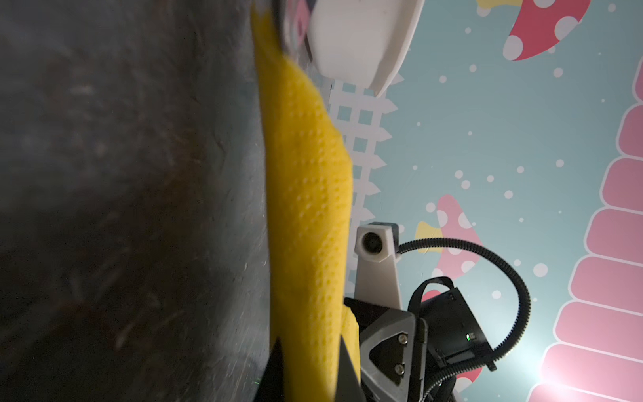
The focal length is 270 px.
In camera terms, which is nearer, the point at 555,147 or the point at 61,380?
the point at 61,380

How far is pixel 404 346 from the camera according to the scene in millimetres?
218

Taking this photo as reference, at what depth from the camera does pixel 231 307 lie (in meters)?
0.128

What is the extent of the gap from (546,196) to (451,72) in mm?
339

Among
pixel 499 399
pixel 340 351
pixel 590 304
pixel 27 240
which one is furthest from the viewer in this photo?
pixel 499 399

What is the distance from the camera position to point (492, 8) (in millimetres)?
581

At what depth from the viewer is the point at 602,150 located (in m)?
0.608

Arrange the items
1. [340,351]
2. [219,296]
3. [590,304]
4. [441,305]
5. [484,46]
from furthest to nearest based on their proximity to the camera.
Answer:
[590,304]
[484,46]
[441,305]
[219,296]
[340,351]

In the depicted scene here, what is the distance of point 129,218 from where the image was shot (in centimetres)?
5.0

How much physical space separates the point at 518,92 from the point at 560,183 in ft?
0.695

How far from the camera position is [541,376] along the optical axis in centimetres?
68.8

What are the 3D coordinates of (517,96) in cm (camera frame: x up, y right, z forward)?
(21.3, 42.7, 60.1)

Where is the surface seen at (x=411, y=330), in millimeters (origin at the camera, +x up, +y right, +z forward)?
(-99, 73, 222)

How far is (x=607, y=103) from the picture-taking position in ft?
1.954

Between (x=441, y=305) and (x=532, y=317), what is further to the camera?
(x=532, y=317)

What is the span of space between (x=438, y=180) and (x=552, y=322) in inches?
16.64

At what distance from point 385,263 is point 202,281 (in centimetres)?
19.6

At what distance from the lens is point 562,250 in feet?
2.099

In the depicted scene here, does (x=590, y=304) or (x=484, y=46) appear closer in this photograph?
(x=484, y=46)

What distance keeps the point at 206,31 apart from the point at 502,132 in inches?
27.72

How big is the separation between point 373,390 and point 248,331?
9.7cm

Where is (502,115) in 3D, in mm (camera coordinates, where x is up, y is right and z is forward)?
(176, 398, 608)

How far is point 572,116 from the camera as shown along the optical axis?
0.602 m
